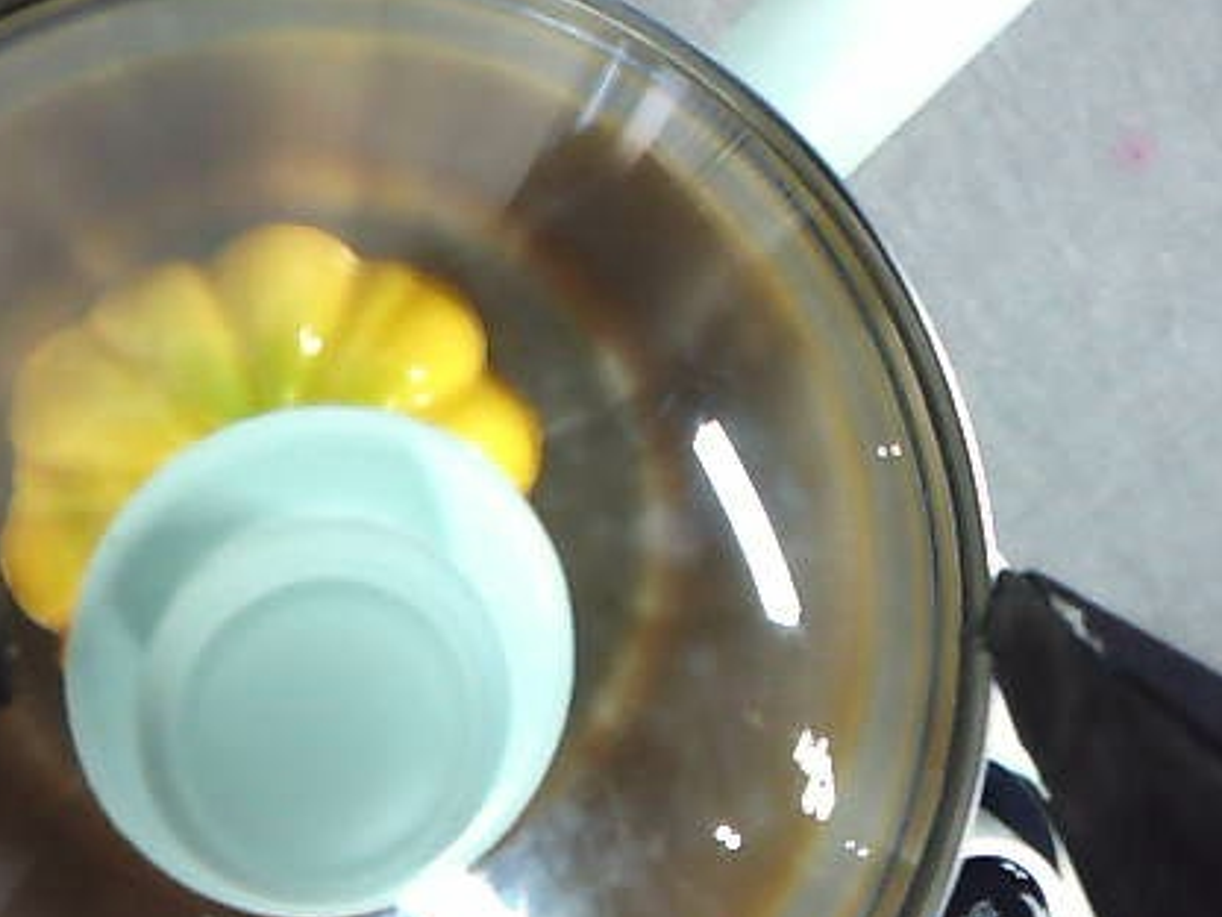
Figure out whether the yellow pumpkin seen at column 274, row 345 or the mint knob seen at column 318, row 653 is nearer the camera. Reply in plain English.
The nearer to the camera, of the mint knob seen at column 318, row 653 and the yellow pumpkin seen at column 274, row 345, is the mint knob.
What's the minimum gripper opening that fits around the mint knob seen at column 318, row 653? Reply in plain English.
The estimated width of the mint knob seen at column 318, row 653 is 4.5cm.
